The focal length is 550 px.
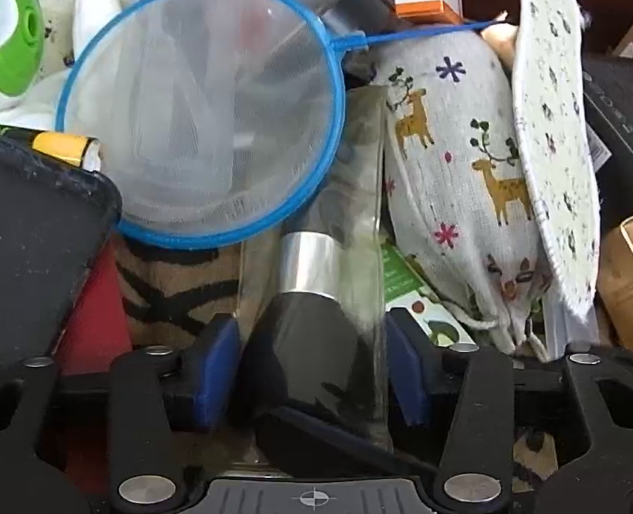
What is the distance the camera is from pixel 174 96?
173 mm

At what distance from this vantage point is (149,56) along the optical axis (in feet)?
0.56

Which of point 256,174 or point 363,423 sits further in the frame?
point 256,174

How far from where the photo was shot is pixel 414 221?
0.20 metres

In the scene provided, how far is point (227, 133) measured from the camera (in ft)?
0.57

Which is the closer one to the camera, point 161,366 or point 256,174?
point 161,366

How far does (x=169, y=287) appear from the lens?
0.18 m

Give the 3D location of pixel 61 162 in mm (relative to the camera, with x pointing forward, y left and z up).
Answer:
(139, 70, 25)

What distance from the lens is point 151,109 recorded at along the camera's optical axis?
171 mm

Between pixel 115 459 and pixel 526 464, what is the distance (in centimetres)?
16.3

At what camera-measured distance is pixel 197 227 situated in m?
0.17

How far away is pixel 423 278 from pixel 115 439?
0.491ft

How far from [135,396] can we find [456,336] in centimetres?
13.4

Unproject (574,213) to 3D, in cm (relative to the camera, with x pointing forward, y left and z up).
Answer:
(20.4, -10.3, 1.5)

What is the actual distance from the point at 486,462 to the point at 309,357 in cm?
7.5

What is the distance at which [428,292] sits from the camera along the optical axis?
7.95 inches

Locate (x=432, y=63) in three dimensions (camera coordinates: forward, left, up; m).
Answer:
(0.200, -0.045, 0.074)

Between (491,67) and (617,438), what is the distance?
17.4 cm

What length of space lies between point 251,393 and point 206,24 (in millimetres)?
122

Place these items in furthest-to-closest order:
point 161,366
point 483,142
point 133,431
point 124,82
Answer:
1. point 483,142
2. point 124,82
3. point 161,366
4. point 133,431

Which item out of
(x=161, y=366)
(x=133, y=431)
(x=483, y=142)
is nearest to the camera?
(x=133, y=431)

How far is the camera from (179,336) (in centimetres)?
17.2

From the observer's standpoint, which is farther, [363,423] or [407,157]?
[407,157]
